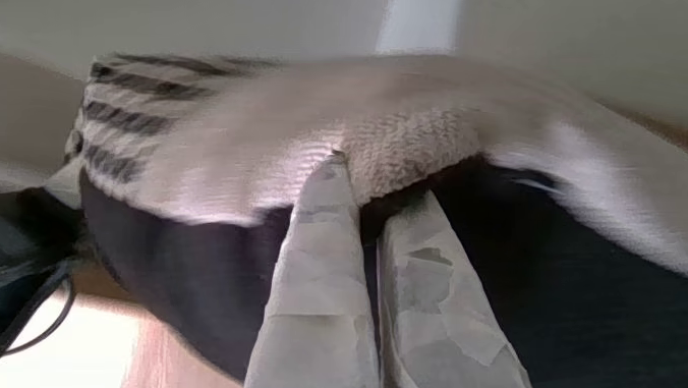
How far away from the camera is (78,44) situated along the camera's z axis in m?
0.58

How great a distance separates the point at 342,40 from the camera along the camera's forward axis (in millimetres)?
702

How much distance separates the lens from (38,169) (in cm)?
59.0

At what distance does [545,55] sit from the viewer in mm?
606
